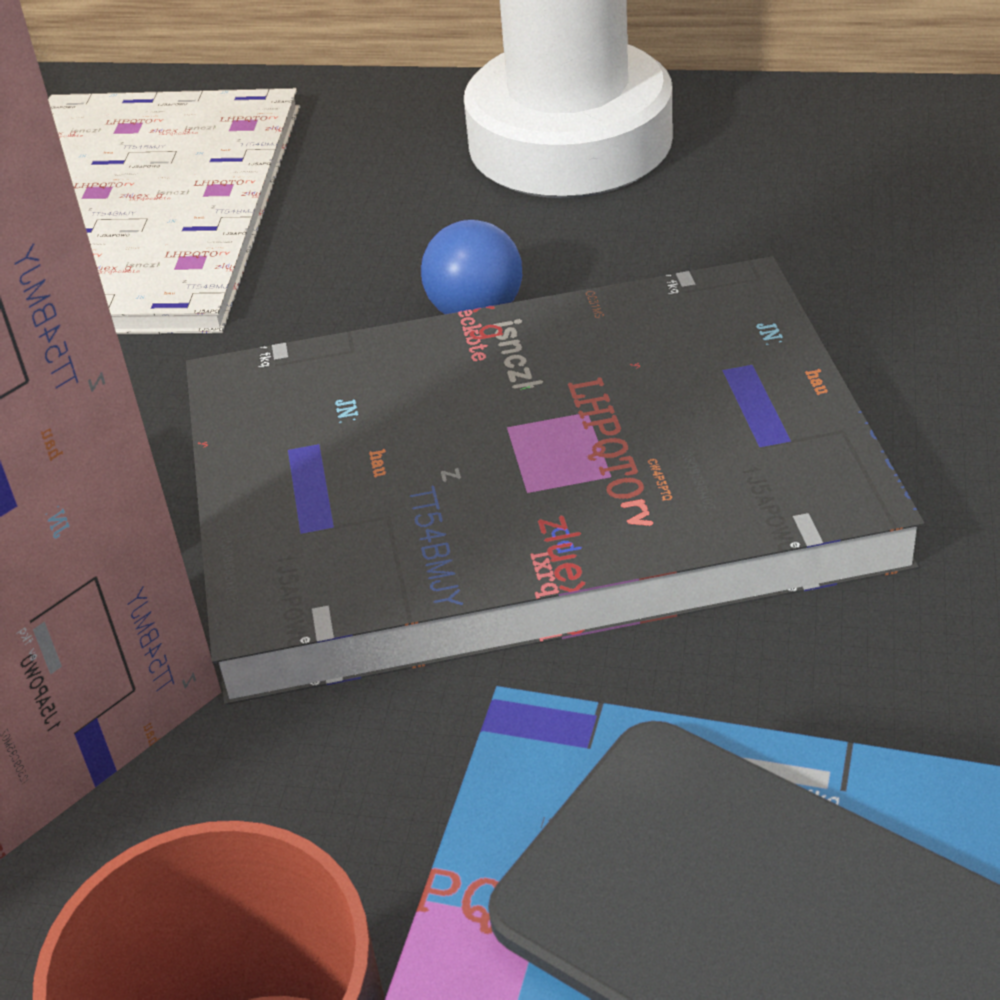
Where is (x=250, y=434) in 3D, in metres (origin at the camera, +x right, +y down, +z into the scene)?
(-0.095, -0.025, 0.631)

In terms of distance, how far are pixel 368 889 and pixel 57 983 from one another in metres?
0.123

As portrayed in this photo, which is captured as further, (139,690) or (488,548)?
(488,548)

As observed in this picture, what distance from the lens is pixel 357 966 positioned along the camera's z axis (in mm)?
388

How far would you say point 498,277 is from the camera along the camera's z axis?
0.683 m

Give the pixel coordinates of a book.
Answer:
(529,477)

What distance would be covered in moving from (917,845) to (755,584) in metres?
0.196

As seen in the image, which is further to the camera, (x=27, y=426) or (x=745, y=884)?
(x=27, y=426)

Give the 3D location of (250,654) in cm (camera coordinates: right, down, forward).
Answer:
(-8.3, 5.1, 54.7)

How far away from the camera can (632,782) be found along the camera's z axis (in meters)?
0.405

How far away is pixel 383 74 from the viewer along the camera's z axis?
34.54 inches

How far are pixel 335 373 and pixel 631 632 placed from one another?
16.8 cm

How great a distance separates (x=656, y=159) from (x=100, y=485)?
38.7 cm

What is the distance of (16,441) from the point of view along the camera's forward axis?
452 mm

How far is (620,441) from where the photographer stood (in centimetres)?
61.1

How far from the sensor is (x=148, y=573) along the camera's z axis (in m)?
0.512

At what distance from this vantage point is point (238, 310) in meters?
0.729

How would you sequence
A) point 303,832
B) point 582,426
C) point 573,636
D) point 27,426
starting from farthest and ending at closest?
1. point 582,426
2. point 573,636
3. point 303,832
4. point 27,426
